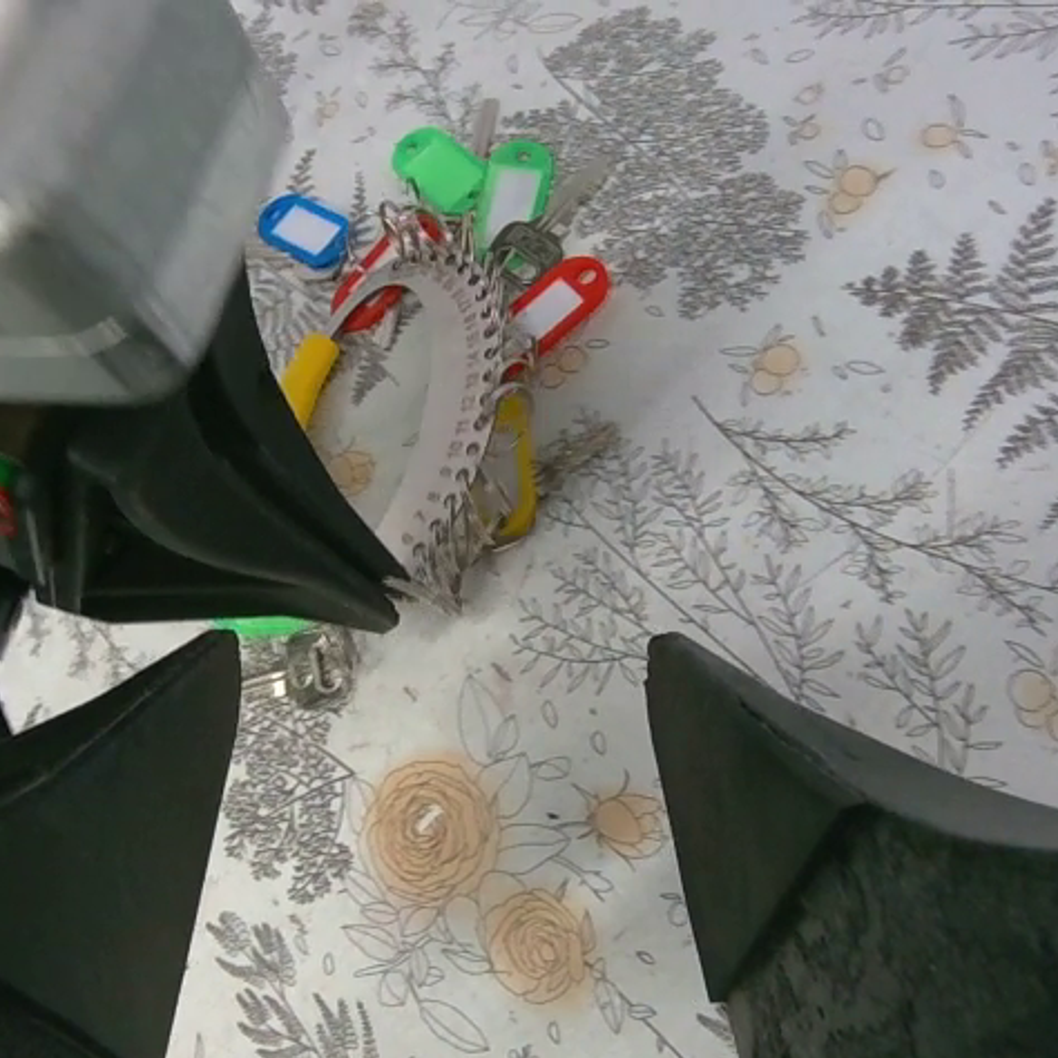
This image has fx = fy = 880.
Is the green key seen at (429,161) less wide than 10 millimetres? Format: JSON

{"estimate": false}

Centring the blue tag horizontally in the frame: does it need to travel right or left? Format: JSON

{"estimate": "right"}

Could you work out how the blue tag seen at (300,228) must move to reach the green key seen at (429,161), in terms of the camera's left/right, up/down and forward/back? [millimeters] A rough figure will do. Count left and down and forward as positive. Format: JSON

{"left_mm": -48, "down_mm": -16, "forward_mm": -21}

